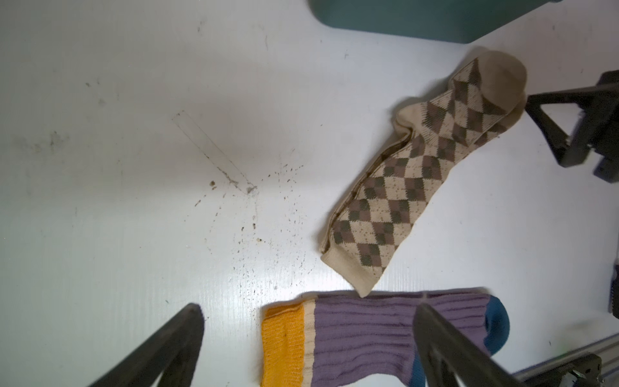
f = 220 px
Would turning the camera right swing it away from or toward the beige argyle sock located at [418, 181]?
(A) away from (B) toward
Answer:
B
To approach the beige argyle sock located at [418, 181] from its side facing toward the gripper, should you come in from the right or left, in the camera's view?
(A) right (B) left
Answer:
B
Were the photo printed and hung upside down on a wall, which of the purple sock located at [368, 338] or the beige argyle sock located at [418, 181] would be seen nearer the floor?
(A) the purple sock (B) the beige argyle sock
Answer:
B
